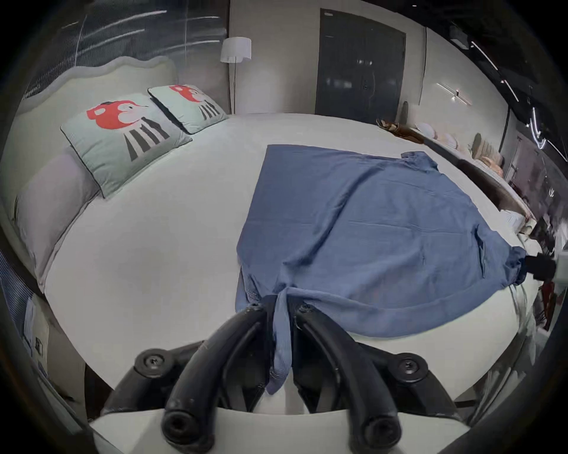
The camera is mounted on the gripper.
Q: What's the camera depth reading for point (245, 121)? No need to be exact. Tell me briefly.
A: Estimated at 0.8 m.
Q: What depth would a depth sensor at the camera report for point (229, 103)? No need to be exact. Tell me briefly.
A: Close to 2.0 m.
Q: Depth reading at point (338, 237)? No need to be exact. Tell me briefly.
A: The camera is 0.2 m from point (338, 237).
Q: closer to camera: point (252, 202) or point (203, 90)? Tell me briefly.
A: Closer: point (252, 202)
